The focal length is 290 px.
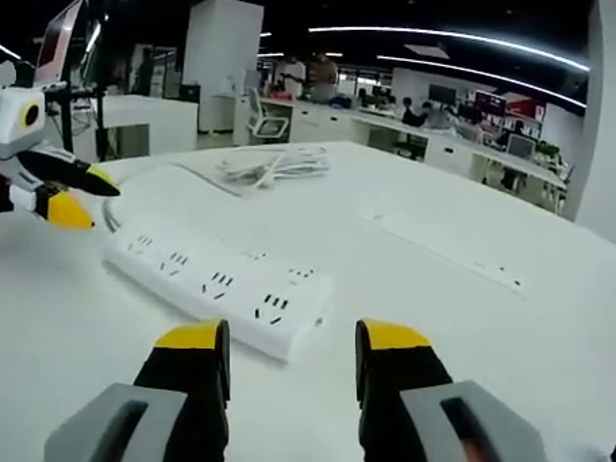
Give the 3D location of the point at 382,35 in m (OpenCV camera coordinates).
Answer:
(1.460, -3.559, 4.251)

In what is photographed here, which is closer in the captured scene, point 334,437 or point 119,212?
point 334,437

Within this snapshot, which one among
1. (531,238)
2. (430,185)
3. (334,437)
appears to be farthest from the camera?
(430,185)

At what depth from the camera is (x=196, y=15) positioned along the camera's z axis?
3.607 m

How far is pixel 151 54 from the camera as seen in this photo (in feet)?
13.015

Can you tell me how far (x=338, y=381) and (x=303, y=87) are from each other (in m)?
4.474

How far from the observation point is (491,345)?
0.199 meters

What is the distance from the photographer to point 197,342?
9.8 cm

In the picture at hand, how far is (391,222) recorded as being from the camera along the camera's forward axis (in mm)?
414

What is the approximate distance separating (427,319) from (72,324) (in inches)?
11.51

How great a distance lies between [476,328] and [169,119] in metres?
2.101

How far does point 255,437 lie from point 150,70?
551.6cm

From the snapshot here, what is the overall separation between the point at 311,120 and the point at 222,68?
229.0cm

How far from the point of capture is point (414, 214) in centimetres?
45.3

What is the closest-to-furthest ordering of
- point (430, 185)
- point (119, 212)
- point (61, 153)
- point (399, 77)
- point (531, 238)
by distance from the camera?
point (61, 153) < point (119, 212) < point (531, 238) < point (430, 185) < point (399, 77)

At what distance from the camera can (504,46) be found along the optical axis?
9.452ft

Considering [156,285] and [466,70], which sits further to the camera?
[466,70]

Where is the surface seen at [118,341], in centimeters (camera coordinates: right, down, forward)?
(-13.1, 8.2, 15.9)

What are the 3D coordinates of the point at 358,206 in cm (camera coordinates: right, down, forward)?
(8.2, -4.0, 45.5)

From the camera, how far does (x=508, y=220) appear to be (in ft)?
1.618

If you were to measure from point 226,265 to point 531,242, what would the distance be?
20.19 inches

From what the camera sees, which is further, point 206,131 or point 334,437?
point 206,131

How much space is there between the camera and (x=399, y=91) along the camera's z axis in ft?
15.297
